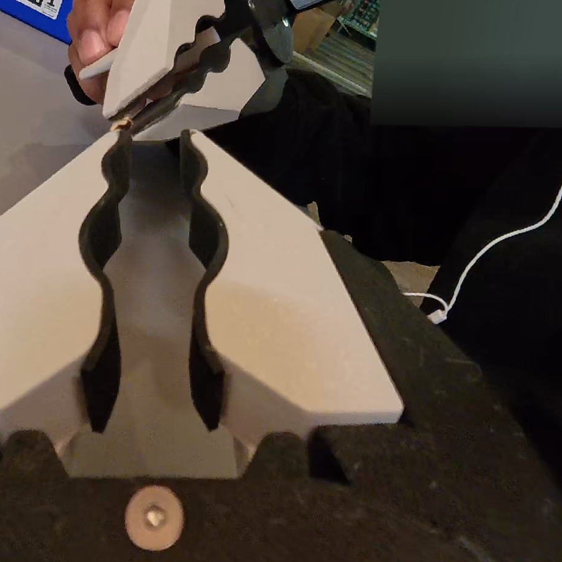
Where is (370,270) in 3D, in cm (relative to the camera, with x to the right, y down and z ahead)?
(1.5, -0.3, 9.4)

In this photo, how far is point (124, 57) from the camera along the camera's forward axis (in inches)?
5.67

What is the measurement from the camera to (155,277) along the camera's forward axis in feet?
0.838

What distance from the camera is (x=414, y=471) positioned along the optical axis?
2.70 inches

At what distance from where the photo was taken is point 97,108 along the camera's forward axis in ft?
1.101

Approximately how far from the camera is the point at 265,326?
80mm

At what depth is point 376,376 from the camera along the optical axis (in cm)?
7.8

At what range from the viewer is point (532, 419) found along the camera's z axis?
0.843 ft

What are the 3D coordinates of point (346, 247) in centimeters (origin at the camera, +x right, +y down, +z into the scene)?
(1.1, -0.7, 9.8)

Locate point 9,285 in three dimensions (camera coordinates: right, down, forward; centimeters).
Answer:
(-4.5, 0.1, 7.6)

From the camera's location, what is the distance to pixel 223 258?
0.296 feet

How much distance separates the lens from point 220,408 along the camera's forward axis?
7.9 cm
